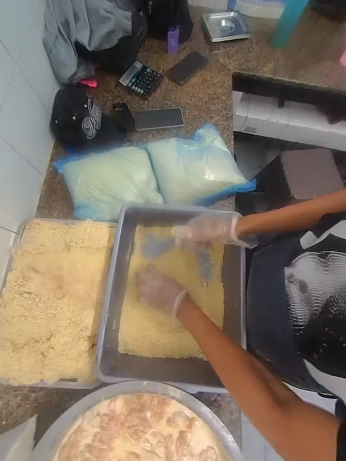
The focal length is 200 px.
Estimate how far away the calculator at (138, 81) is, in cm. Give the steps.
Edge pixels: (126, 70), (156, 90)
Actual span across the line of sight ≈ 13.0 cm
Span in pixels = √((156 − 126)² + (90 − 70)²) = 36 px
Depth = focal length × actual span ÷ span in pixels = 200 × 13.0 ÷ 36 = 72.2 cm
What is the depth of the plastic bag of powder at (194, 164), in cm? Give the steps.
Edge pixels: (156, 181), (232, 156)
Actual span across the line of sight ≈ 24.6 cm
Span in pixels = √((232 − 156)² + (181 − 156)²) = 80 px
Depth = focal length × actual span ÷ span in pixels = 200 × 24.6 ÷ 80 = 61.5 cm
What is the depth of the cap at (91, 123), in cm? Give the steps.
Edge pixels: (49, 121), (134, 121)
Actual span across the line of sight ≈ 27.4 cm
Span in pixels = 134 − 49 = 85 px
Depth = focal length × actual span ÷ span in pixels = 200 × 27.4 ÷ 85 = 64.5 cm
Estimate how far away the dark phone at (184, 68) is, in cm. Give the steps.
Edge pixels: (171, 80), (202, 55)
Actual span across the line of sight ≈ 15.6 cm
Span in pixels = √((202 − 171)² + (80 − 55)²) = 40 px
Depth = focal length × actual span ÷ span in pixels = 200 × 15.6 ÷ 40 = 78.0 cm
